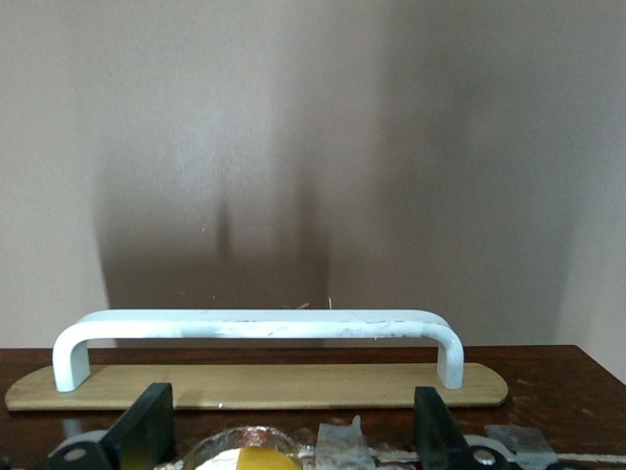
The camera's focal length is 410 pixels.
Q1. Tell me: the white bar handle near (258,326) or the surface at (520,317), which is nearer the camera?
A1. The white bar handle near (258,326)

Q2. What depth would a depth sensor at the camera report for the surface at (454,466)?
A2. 10.0 cm

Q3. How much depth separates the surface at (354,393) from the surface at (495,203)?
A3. 13.0 cm

